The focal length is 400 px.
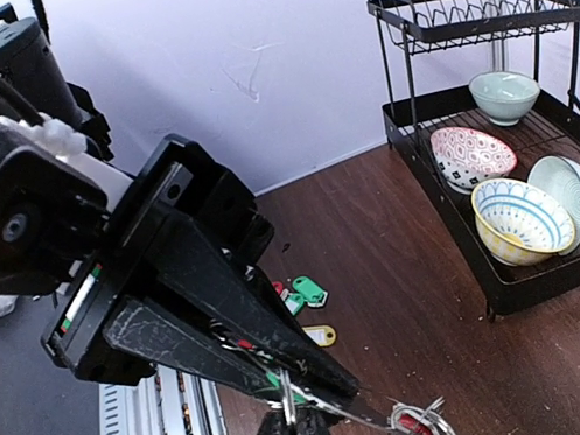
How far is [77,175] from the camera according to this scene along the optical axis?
0.086 metres

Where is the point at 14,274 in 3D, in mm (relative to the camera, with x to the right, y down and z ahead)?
(-66, 14, 78)

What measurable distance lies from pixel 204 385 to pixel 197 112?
41.9 centimetres

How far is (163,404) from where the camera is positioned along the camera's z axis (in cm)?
39.7

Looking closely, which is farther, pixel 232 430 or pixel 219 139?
pixel 219 139

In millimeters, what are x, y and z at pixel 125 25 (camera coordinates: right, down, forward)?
(-244, -285, 506)

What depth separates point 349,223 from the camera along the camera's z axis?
1.777ft

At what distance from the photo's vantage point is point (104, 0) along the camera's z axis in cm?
47.1

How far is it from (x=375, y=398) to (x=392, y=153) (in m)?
0.414

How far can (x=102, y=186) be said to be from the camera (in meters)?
0.127

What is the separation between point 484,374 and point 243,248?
0.296 metres

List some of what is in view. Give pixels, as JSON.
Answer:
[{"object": "silver wire keyring", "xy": [421, 419]}]

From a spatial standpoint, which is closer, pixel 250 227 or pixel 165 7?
pixel 250 227

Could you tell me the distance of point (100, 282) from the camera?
0.127 metres

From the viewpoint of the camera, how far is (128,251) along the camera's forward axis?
129 millimetres

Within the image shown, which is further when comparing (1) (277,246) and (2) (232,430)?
(1) (277,246)

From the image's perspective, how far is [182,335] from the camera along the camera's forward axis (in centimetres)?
11.6

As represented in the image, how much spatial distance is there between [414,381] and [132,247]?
318 millimetres
